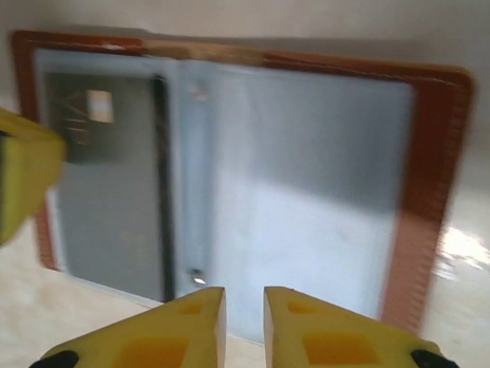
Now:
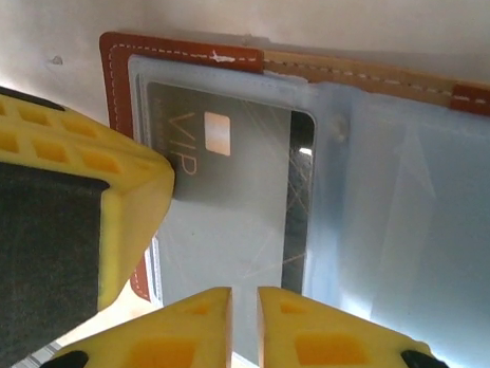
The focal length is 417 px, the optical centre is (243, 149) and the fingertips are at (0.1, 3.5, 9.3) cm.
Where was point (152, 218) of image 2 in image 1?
[46, 172]
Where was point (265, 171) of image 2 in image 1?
[141, 132]
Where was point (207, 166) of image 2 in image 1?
[95, 134]
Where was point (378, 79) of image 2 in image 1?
[220, 54]
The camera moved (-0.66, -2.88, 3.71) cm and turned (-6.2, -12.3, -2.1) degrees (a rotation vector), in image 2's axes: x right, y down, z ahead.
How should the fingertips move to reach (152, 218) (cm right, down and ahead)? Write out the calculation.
Same point in image 1: (46, 172)
Lens distortion: small
Corrected for the turn = (46, 172) rotated by (6.2, 12.3, 2.1) degrees = (147, 121)
Disparity in y = 121 - 218 = -97 px
Pixels from centre = 121 - 149 = -28 px
Depth = (focal length * move down - pixels from centre * move ahead) / disparity = (417 * (-2.88) - (-28) * 3.71) / (-97) = (-1200.96 - (-103.88)) / (-97) = -1097.08 / (-97) = 11.3 cm
Right of the camera = (x - centre x) * depth / focal length = (152 - 243) * 11.3 / 417 = -2.5 cm
Down from the camera = (y - centre y) * depth / focal length = (218 - 149) * 11.3 / 417 = 1.9 cm
From the fingertips = (right, down, depth) - fingertips = (-2.5, 1.9, 11.3) - (0.1, 3.5, 9.3) = (-2.6, -1.6, 2.0) cm
Between the fingers? no
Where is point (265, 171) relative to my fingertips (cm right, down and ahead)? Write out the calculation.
Same point in image 1: (141, 132)
Lens distortion: small
Corrected for the turn = (141, 132) rotated by (6.2, 12.3, 2.1) degrees = (233, 85)
Disparity in y = 85 - 171 = -86 px
Pixels from centre = 85 - 149 = -64 px
Depth = (focal length * move down - pixels from centre * move ahead) / disparity = (417 * (-2.88) - (-64) * 3.71) / (-86) = (-1200.96 - (-237.44)) / (-86) = -963.52 / (-86) = 11.2 cm
Right of the camera = (x - centre x) * depth / focal length = (265 - 243) * 11.2 / 417 = 0.6 cm
Down from the camera = (y - centre y) * depth / focal length = (171 - 149) * 11.2 / 417 = 0.6 cm
From the fingertips = (right, down, depth) - fingertips = (0.6, 0.6, 11.2) - (0.1, 3.5, 9.3) = (0.5, -2.9, 1.9) cm
Between the fingers? no
